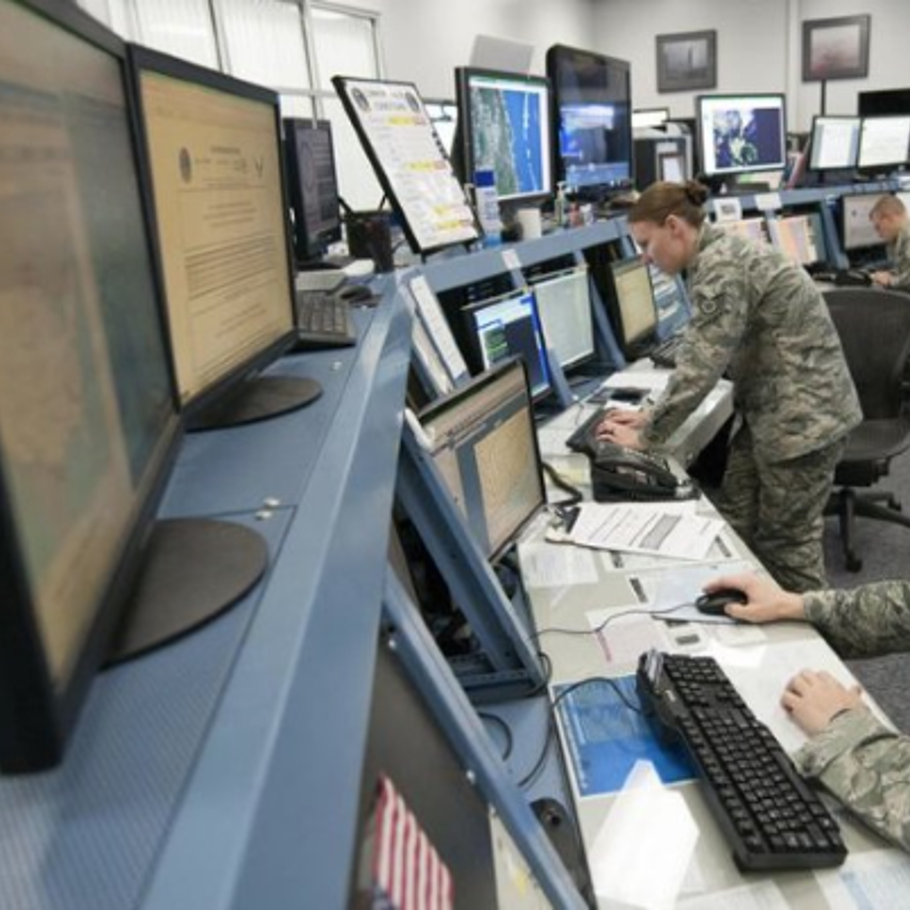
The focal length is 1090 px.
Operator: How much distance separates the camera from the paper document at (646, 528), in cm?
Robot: roughly 195.7 cm
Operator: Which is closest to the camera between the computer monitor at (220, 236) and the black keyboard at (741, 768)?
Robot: the computer monitor
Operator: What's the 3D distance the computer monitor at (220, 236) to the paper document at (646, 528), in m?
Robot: roughly 1.056 m
